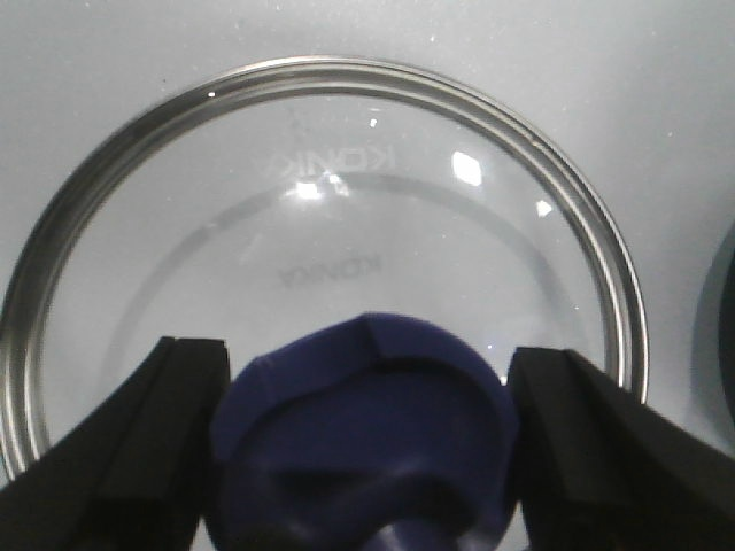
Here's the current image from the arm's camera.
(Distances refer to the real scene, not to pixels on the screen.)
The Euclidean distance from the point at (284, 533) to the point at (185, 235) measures 0.13 meters.
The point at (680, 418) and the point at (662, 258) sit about 0.06 meters from each other.
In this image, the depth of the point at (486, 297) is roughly 0.19 meters.
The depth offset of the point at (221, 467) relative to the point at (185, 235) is -0.11 meters.
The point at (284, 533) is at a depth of 0.08 meters.
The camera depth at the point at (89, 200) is 0.16 meters.
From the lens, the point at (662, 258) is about 0.19 meters away.
